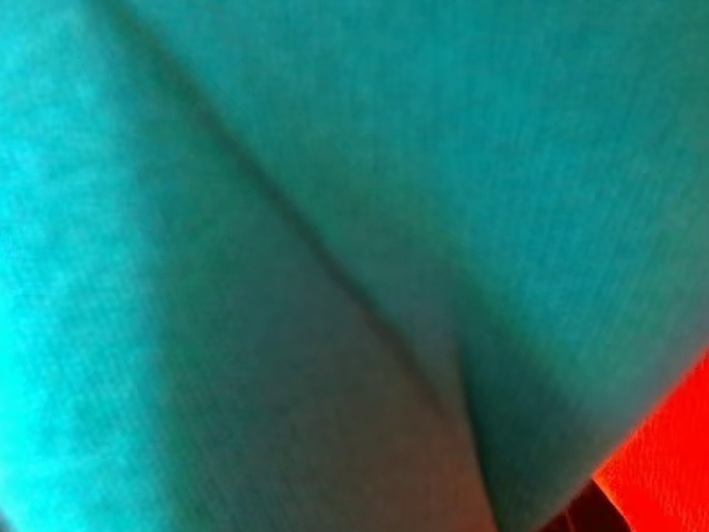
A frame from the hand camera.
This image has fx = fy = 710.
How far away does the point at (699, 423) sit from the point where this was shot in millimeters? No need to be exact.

106 millimeters or so.

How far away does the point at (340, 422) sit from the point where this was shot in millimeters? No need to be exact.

51 millimeters or so.

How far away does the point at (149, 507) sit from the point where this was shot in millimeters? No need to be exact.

49 millimeters or so.

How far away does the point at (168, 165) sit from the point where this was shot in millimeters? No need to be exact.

49 millimeters or so.

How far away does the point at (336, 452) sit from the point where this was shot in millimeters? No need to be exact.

50 millimeters or so.

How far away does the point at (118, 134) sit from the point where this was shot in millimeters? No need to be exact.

48 millimeters or so.

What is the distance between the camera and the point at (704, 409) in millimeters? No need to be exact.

That's 104 millimeters.

